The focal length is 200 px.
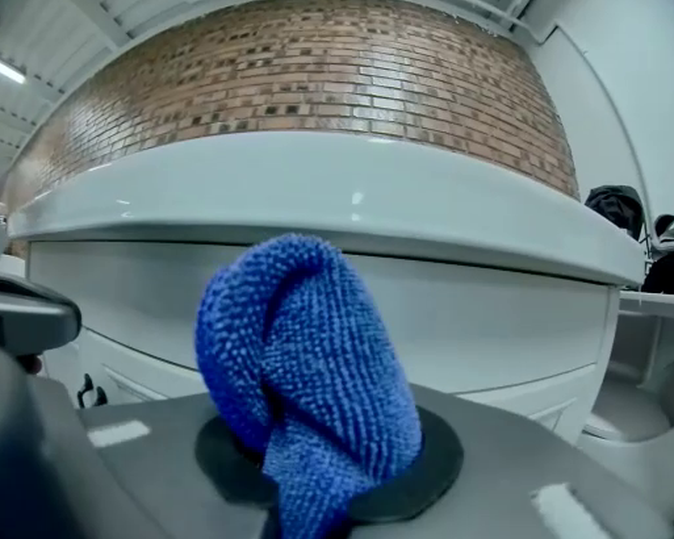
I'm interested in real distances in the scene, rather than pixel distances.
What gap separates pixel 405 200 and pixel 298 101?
30.83 inches

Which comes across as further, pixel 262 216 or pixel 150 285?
pixel 150 285

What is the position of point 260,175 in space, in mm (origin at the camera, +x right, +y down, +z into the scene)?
(-32, -40, 77)

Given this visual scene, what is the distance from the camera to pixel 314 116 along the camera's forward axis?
0.58 m

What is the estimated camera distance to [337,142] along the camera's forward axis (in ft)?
0.26

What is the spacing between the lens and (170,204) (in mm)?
75

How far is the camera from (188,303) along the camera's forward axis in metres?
0.12

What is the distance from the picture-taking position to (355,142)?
0.08 metres

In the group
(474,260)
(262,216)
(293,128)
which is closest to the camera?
(262,216)

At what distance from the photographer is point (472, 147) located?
23.25 inches

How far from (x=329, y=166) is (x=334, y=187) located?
11 millimetres

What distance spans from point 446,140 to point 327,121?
42.2cm

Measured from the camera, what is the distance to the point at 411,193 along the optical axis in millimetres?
76

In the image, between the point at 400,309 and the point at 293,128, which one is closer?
the point at 400,309

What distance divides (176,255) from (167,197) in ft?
0.19

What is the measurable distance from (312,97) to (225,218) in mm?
786

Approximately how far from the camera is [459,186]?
0.08 meters

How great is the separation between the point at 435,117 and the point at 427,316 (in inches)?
32.15

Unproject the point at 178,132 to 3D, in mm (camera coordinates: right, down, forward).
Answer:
(-642, -564, 579)

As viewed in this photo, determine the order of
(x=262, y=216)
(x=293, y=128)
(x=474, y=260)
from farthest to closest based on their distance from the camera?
(x=293, y=128), (x=474, y=260), (x=262, y=216)

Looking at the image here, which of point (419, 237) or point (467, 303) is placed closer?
point (419, 237)

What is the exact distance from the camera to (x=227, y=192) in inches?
2.99

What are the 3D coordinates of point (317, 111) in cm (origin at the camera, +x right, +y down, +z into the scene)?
(-6.7, -55.2, 58.4)
